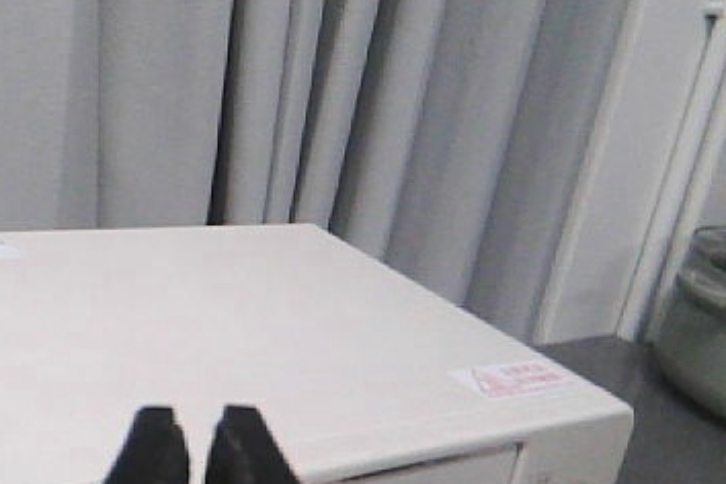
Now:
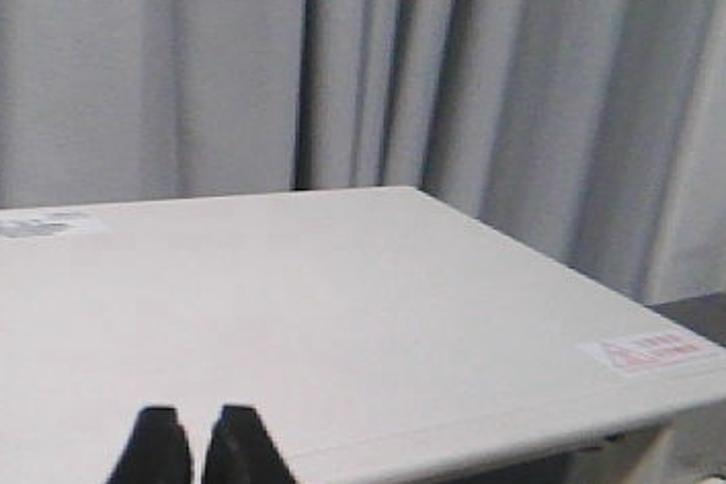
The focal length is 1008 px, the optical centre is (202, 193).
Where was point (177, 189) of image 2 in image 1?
[94, 217]
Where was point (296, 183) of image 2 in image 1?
[210, 218]
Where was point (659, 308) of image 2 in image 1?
[551, 349]
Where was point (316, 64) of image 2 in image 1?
[234, 103]
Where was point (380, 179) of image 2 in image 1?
[291, 215]
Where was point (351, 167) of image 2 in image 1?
[264, 202]
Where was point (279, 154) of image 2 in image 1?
[196, 188]
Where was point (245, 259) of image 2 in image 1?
[150, 283]
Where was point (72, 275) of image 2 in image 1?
out of view
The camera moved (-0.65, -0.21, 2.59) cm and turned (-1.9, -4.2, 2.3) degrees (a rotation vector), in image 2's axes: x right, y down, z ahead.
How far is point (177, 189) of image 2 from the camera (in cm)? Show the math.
In image 1: (94, 217)
Lens distortion: small
Corrected for the turn = (94, 217) rotated by (1.9, 4.2, -2.3) degrees = (169, 186)
Parallax in x = 169 - 177 = -8 px, too small to triangulate
Estimated depth: about 66.5 cm
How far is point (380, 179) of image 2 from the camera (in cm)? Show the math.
In image 1: (291, 215)
Lens distortion: small
Corrected for the turn = (291, 215) rotated by (1.9, 4.2, -2.3) degrees = (366, 176)
Parallax in x = 366 - 380 = -14 px
Pixels from centre = 366 - 202 = 164 px
Depth = (focal length * move right - pixels from centre * move ahead) / parallax = (1008 * (-0.65) - 164 * 2.59) / (-14) = (-655.2 - 424.76) / (-14) = -1079.96 / (-14) = 77.1 cm
